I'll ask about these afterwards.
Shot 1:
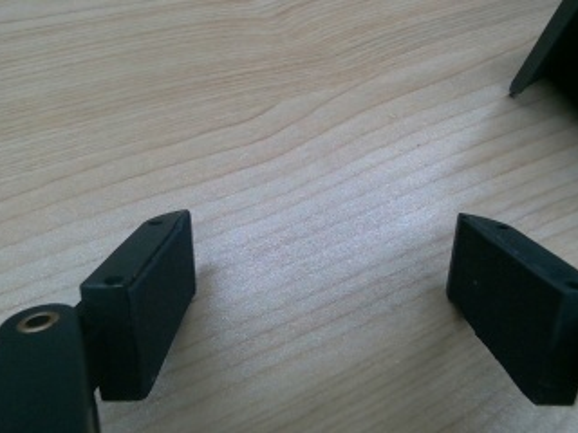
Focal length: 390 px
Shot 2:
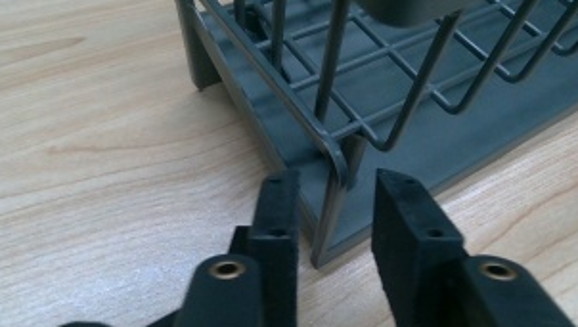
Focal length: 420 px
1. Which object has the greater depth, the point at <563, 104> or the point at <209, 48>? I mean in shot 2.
The point at <563, 104>.
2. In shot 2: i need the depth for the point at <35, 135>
About 15.9cm.
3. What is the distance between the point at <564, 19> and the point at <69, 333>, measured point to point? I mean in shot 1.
About 15.0cm.
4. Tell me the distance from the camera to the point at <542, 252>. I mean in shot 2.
About 14.9cm.
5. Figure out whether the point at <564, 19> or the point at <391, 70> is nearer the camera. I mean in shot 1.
The point at <564, 19>.
